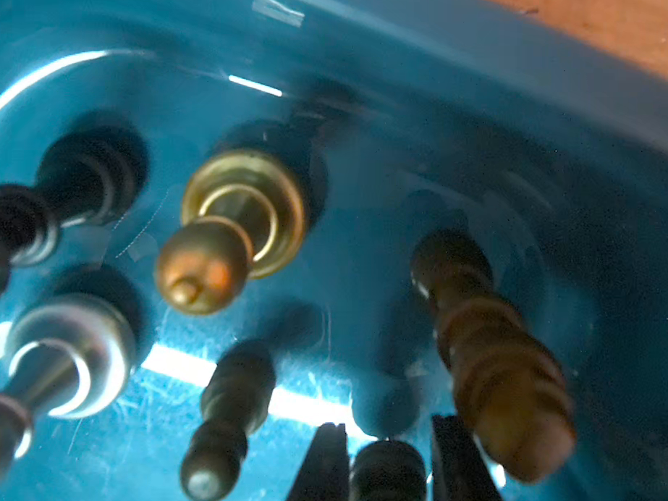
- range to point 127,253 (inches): 4.6
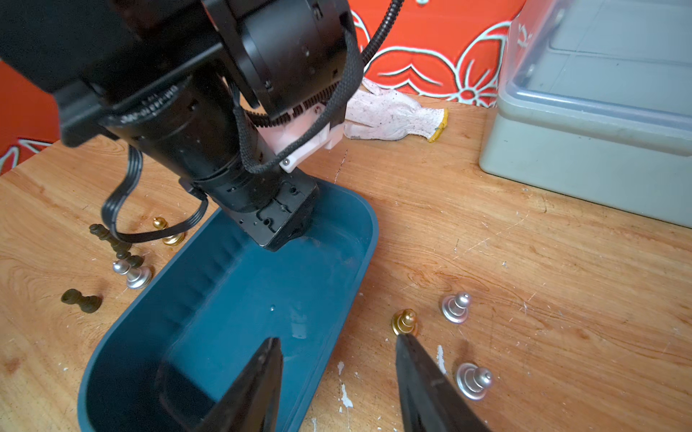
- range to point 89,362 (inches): 7.0
